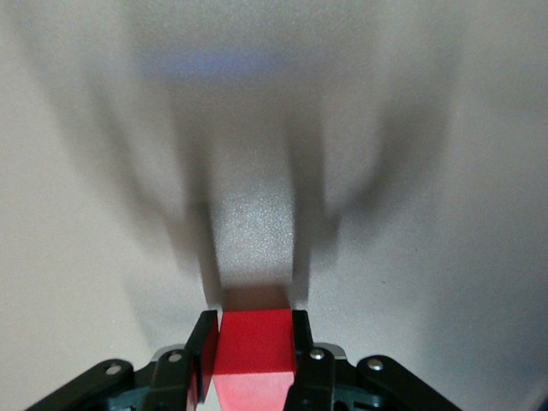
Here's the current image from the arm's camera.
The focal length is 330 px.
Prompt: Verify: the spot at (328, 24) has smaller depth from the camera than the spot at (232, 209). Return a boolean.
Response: True

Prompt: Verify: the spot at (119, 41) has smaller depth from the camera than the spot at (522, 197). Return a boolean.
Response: True

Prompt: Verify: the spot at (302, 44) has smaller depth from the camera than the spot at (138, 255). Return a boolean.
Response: True

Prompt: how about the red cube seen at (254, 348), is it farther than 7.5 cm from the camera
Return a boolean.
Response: True

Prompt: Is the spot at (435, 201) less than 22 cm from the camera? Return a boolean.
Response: True

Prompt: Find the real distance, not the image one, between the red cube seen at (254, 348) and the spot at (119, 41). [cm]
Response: 12.9 cm

